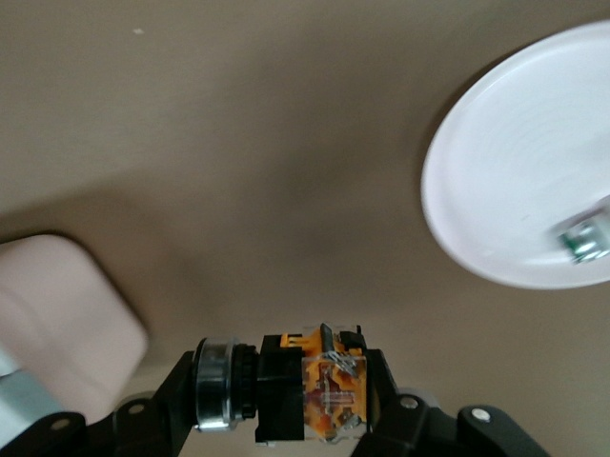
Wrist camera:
Q: What's the z-distance of the pink plate from the camera in meters? Digits only.
A: 0.269
Q: Depth comparison between the surface at (59, 421) and the surface at (453, 408): which is farther?
A: surface at (453, 408)
Q: How much is the distance from the black-and-orange switch at (310, 387) to the surface at (461, 272) in meters? Digits only.
A: 0.230
